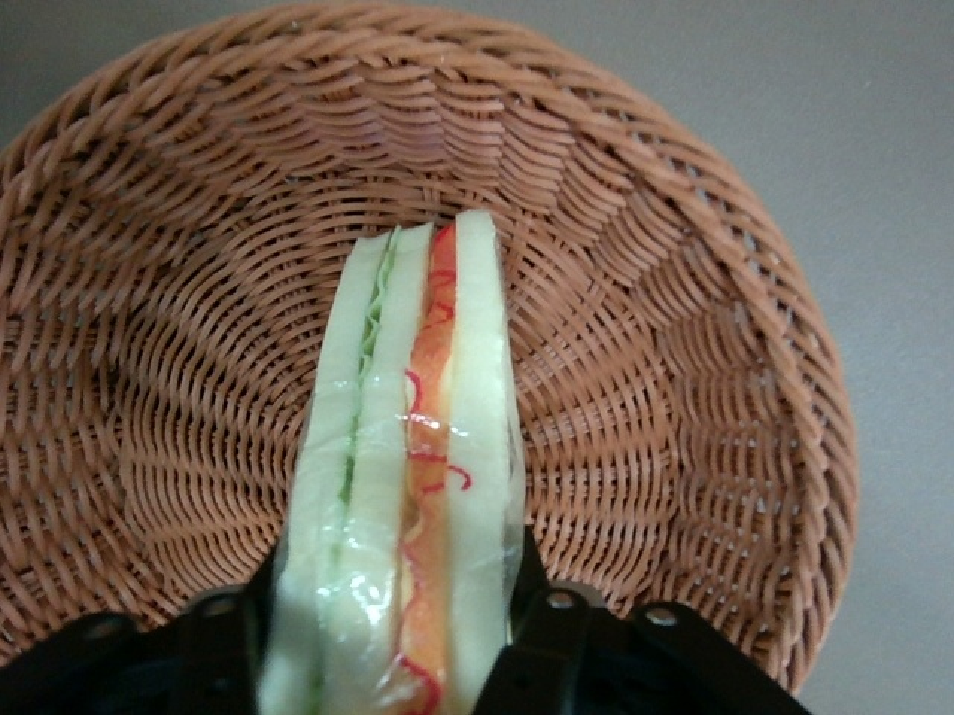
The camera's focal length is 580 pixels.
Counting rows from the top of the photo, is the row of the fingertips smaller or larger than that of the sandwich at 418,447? Larger
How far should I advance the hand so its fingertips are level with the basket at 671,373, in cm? 4.0 cm
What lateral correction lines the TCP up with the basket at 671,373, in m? Right 0.077 m
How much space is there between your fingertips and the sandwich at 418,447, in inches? 1.7 in
